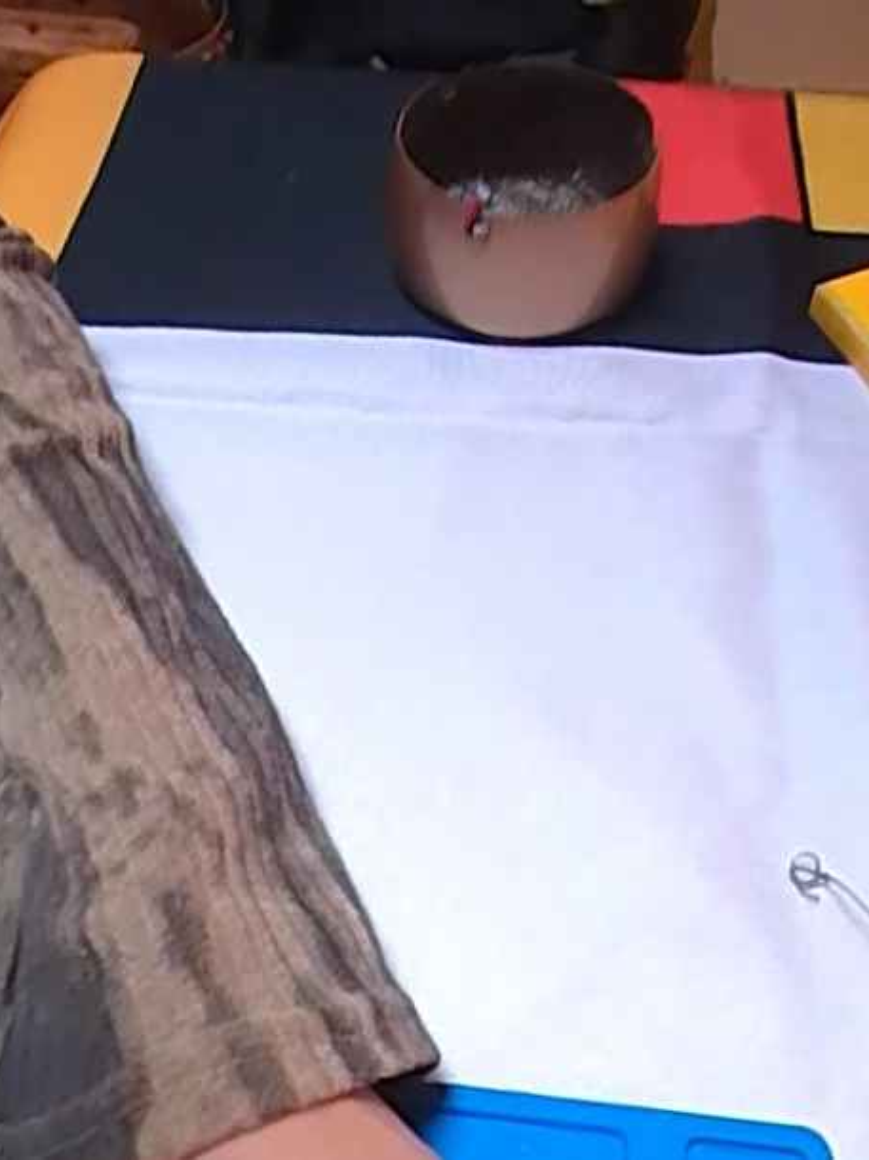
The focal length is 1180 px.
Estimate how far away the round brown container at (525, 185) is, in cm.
39.1
